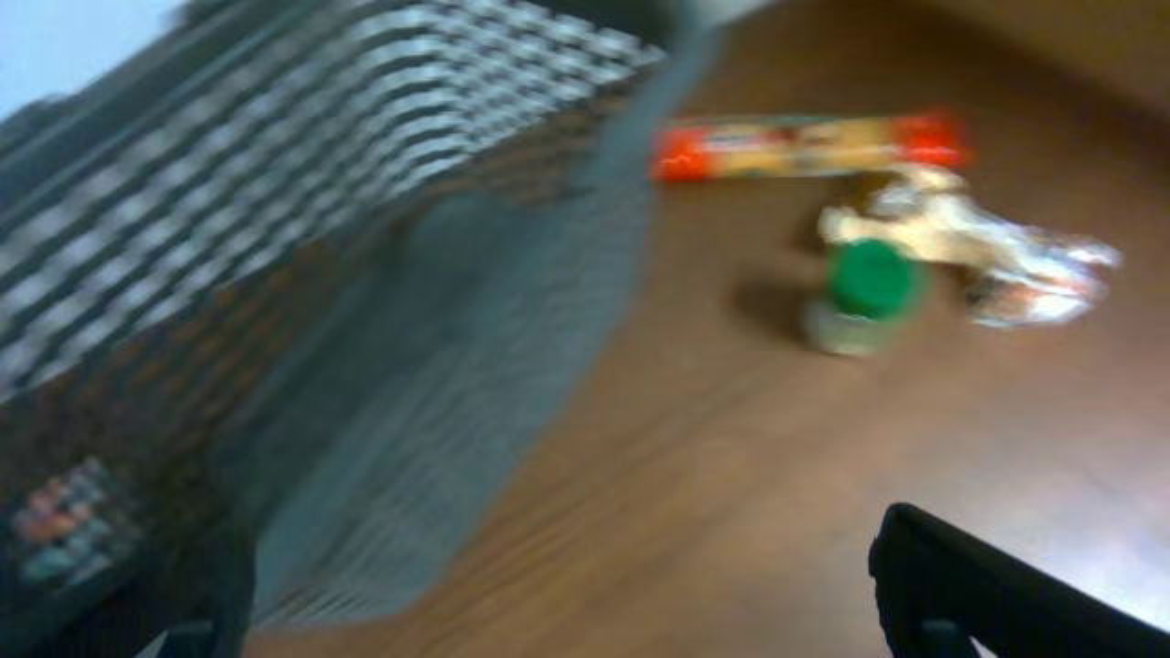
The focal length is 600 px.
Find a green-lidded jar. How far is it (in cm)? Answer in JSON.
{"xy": [867, 300], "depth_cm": 44.5}
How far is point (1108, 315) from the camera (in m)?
0.52
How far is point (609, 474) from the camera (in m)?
0.48
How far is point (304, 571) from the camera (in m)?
0.23
